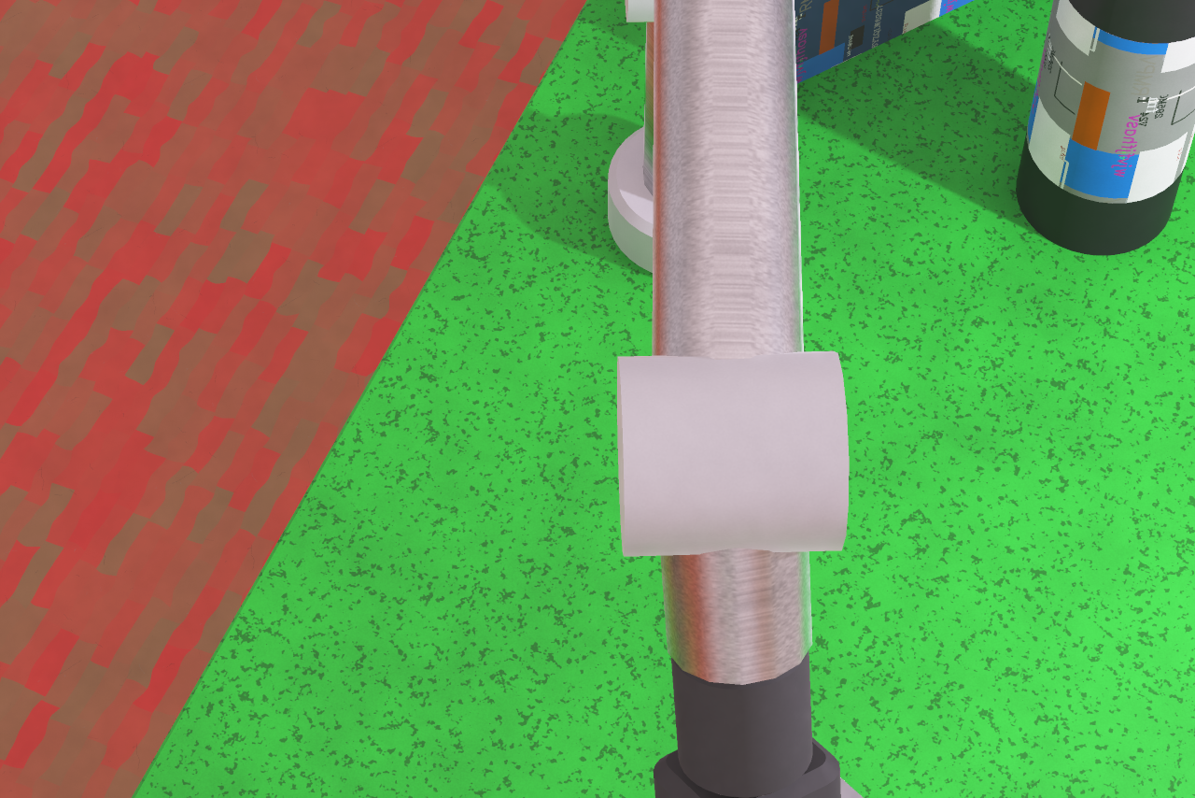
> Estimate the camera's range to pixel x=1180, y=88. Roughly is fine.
About 117 cm.
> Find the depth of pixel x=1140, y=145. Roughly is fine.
About 120 cm.
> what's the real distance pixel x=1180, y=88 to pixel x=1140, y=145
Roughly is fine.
About 4 cm.
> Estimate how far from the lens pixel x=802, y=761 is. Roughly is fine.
About 84 cm.
